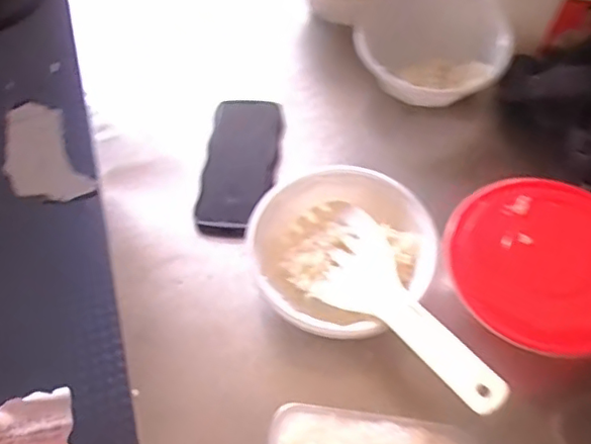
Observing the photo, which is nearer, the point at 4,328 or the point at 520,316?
the point at 520,316

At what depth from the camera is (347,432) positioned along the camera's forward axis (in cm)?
47.4

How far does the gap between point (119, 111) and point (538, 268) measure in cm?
50.4

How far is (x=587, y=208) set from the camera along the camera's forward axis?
1.734 feet

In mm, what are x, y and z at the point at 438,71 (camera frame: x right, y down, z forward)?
(161, -170, 672)

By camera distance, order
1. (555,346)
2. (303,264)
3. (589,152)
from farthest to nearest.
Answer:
(589,152)
(303,264)
(555,346)

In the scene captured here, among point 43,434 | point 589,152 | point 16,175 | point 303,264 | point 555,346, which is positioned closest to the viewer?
point 43,434

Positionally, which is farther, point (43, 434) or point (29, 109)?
point (29, 109)

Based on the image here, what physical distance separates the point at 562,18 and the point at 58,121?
1421 mm

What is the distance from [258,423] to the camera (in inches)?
20.30

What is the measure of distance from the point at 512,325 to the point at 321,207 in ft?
0.659

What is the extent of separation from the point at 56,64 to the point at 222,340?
1.430 m

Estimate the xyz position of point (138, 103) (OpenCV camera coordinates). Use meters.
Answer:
(-0.211, -0.159, 0.783)

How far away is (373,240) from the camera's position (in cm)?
53.6

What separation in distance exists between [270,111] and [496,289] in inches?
12.71

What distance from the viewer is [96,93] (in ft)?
2.331

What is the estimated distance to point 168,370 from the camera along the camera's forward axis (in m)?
0.535

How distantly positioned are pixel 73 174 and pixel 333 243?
1266 millimetres

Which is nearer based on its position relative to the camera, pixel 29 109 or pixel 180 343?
pixel 180 343

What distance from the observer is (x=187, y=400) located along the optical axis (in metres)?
0.525

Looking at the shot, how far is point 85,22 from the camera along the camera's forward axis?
2.601 feet

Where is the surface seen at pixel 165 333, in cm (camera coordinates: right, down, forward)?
(-12.3, 10.5, 54.9)

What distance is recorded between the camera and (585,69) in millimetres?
601
